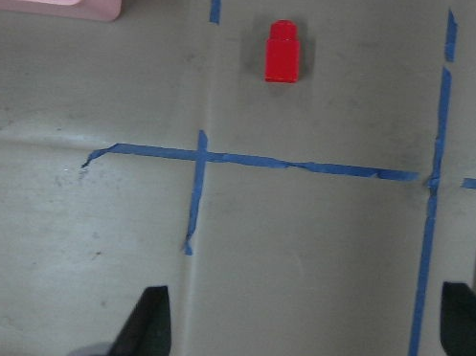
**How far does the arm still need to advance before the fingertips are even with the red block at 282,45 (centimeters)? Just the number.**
26.9

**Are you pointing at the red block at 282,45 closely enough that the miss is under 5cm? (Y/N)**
N

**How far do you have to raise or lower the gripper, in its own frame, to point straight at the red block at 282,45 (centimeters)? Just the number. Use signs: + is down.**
-11.1

